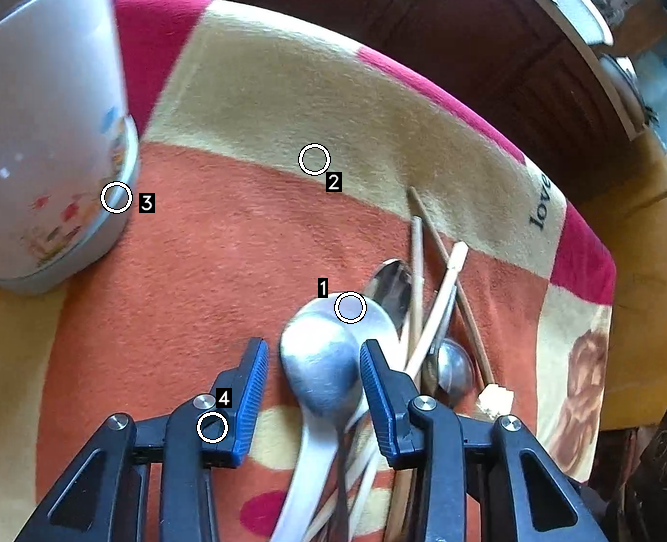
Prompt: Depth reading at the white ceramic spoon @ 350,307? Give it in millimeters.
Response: about 142 mm

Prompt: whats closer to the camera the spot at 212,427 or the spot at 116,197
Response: the spot at 212,427

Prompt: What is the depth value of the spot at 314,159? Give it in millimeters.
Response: about 158 mm

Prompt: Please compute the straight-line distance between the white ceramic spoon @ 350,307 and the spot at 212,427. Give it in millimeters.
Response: about 87 mm

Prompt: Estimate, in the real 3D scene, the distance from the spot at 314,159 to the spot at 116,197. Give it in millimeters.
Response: about 105 mm

